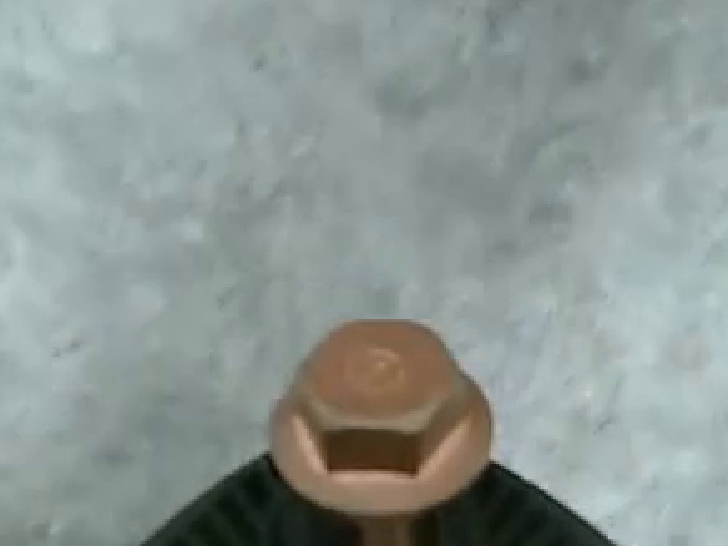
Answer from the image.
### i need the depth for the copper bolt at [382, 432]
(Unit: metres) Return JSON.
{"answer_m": 0.113}

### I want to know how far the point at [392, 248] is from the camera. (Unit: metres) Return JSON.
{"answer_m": 0.215}

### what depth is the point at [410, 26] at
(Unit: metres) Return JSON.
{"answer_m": 0.202}

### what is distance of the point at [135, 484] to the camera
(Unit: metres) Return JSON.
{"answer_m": 0.227}

